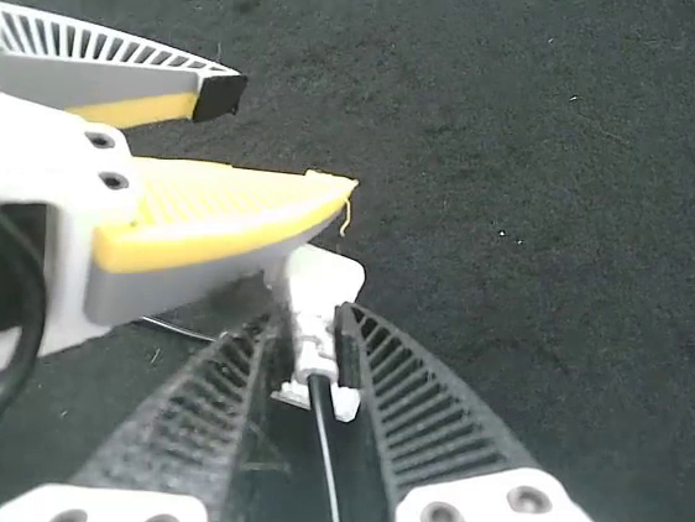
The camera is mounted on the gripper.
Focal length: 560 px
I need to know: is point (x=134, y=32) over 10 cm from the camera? yes
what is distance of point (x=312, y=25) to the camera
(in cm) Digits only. 29
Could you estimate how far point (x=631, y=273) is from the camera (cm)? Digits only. 25
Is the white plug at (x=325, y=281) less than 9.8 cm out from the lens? no
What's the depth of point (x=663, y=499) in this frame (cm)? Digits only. 21
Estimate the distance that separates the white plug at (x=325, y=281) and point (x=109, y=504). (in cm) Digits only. 7
